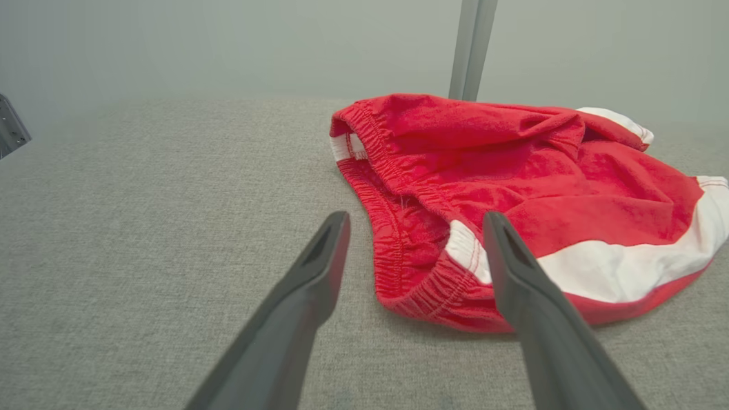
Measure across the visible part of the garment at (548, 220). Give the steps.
True size: about 25.3 cm
Edge pixels: (365, 207), (728, 234)
Size in the image = sqrt((728 - 365)^2 + (234 - 207)^2) = 364 px
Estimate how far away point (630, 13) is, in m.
0.683
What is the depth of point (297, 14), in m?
0.632
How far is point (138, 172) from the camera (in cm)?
26.3
